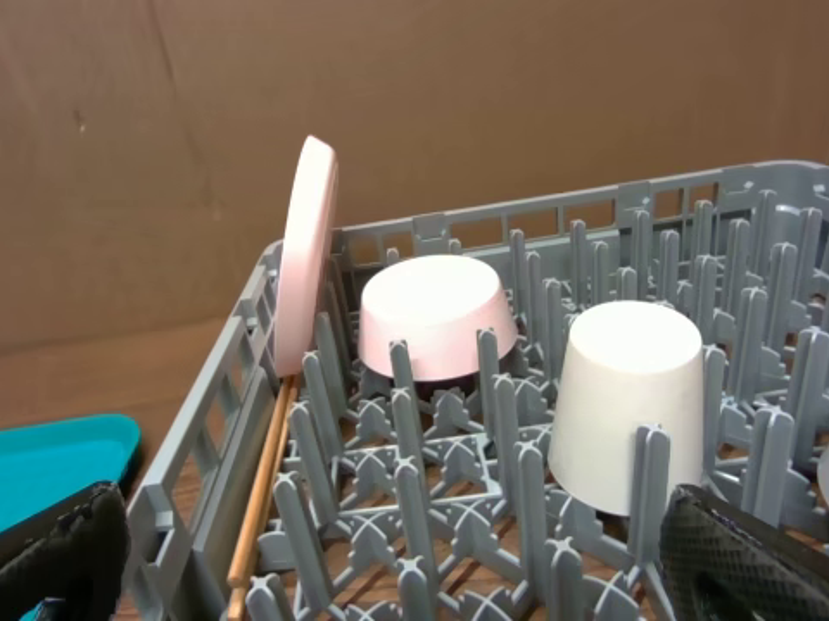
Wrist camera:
Question: How much should the hand move in the plane normal to the approach direction to point right at the chopstick? Reply in plain English.
Answer: It needs 2.9 in left and 6.1 in down.

Question: Sideways distance, fingertips to the dish rack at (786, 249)? Reply in plain English.
Answer: Roughly 11.5 in right.

Question: left or right of the gripper, the pink bowl at (434, 299)? Reply in plain English.
Answer: The pink bowl at (434, 299)? right.

